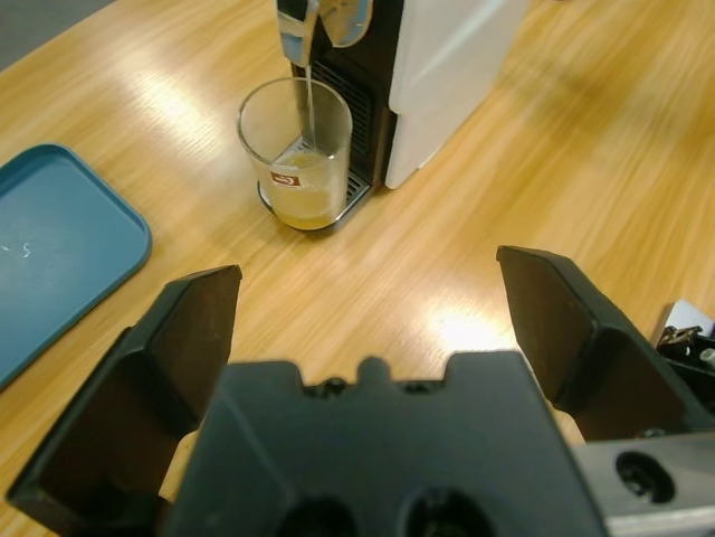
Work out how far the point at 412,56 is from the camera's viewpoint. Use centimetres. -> 18.5 centimetres
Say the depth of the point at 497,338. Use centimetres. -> 28.9 centimetres
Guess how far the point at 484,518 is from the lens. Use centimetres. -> 3.8 centimetres
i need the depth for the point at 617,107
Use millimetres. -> 389 millimetres
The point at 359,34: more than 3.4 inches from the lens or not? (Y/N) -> Y
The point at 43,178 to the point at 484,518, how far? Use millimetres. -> 424 millimetres
